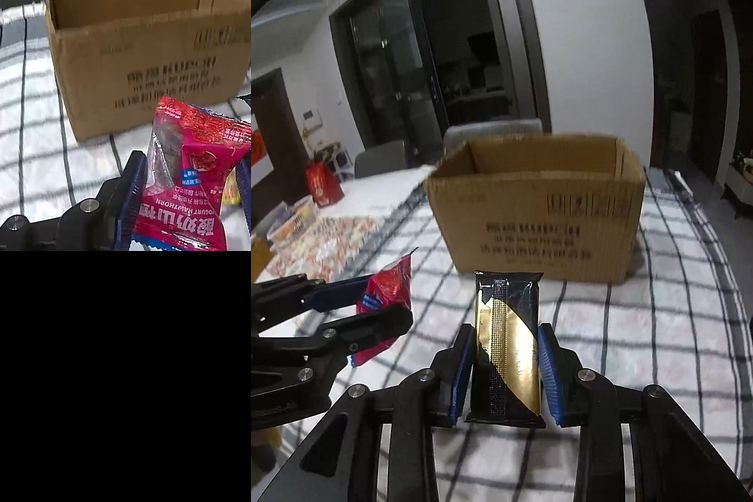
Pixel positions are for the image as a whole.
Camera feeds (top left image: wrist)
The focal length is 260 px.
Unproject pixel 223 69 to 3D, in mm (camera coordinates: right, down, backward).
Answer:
(114, -66, -283)

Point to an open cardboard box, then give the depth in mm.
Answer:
[151,46], 229 mm

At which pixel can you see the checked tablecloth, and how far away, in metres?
(4,142), 0.320 metres

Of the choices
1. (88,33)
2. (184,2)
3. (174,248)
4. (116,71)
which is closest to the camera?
(174,248)

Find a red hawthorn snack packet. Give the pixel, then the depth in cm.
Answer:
(194, 175), 10.4 cm

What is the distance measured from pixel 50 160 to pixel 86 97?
9.9 centimetres

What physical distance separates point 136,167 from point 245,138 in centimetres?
4.8

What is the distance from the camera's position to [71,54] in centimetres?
21.2

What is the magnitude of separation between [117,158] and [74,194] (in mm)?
66

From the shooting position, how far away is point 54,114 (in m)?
0.347

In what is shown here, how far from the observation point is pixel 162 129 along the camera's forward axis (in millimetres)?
121

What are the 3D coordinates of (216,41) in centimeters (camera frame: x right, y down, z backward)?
(9.3, -8.7, -24.5)

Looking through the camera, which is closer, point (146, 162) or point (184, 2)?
point (146, 162)

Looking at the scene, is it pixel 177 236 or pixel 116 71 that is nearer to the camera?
pixel 177 236

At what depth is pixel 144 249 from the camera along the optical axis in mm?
232

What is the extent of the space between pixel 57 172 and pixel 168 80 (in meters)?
0.165

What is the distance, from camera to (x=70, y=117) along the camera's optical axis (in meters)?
0.275

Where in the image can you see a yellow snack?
(229, 194)

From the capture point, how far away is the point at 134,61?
0.238 meters

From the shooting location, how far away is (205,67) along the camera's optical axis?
0.890ft

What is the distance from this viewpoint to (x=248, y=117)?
0.326 metres
